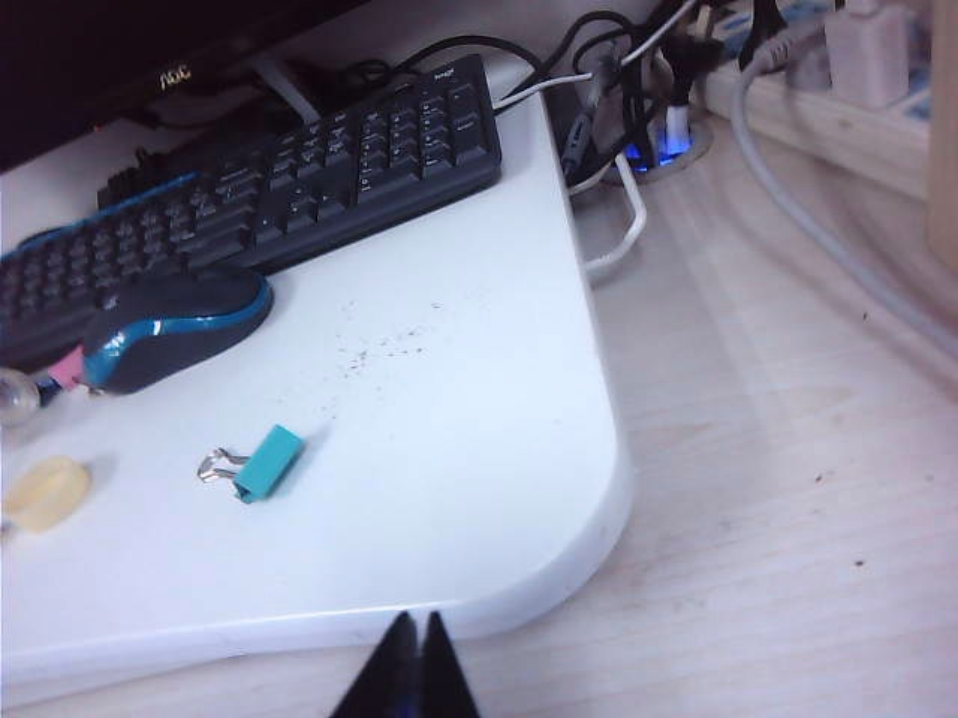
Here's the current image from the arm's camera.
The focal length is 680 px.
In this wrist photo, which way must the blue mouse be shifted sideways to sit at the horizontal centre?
Right.
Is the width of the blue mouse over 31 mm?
Yep.
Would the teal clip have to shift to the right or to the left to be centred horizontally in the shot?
Right.
